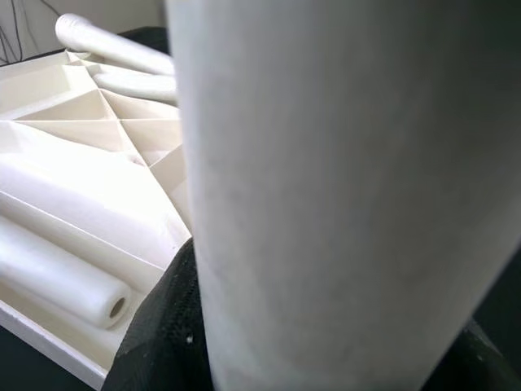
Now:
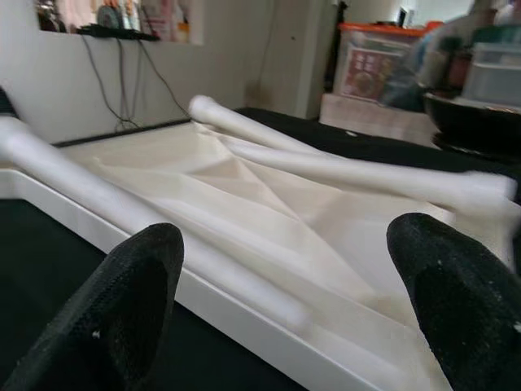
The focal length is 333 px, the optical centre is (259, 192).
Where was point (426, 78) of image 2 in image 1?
out of view
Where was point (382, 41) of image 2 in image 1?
out of view
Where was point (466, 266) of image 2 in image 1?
on the gripper
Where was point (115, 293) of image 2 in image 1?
on the gripper
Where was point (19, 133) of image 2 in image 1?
out of view
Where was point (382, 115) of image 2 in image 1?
out of view
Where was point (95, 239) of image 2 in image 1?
out of view
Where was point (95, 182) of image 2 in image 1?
out of view
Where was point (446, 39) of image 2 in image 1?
out of view
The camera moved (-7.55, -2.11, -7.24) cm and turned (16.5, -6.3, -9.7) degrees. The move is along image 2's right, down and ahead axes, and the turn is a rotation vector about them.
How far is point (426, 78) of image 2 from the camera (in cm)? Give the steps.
Match in image 1: out of view, so can't triangulate
Depth ≈ 110.6 cm
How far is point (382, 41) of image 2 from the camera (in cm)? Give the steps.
Match in image 1: out of view, so can't triangulate
Depth ≈ 115.1 cm
